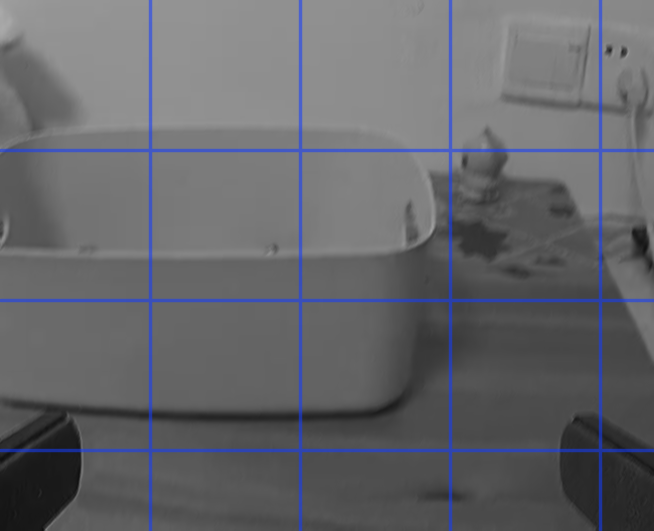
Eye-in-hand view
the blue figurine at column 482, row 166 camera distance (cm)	72.9
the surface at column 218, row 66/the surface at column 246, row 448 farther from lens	surface at column 218, row 66
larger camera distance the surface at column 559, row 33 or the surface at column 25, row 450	surface at column 559, row 33
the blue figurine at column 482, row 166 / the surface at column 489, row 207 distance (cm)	4.2
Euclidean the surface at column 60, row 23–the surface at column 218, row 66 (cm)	18.6
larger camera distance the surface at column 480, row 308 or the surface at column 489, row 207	surface at column 489, row 207
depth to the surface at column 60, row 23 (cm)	75.8
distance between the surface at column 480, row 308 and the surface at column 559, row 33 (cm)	34.5
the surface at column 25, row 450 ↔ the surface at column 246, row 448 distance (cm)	32.5
